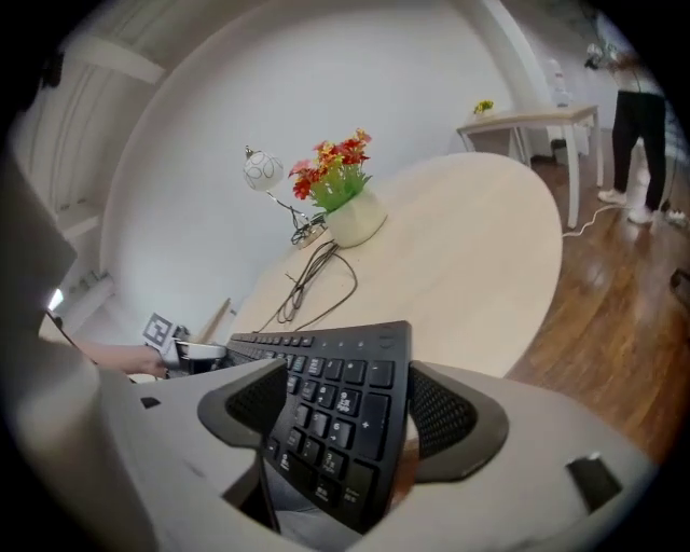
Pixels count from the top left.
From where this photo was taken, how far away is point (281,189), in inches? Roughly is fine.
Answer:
45 in
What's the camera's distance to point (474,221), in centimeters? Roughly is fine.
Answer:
17 cm
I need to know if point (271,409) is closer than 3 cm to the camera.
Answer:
no
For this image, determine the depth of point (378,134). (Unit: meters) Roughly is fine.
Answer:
1.00 m
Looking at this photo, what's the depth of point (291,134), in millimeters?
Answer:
931 mm
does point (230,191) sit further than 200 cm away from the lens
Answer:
no
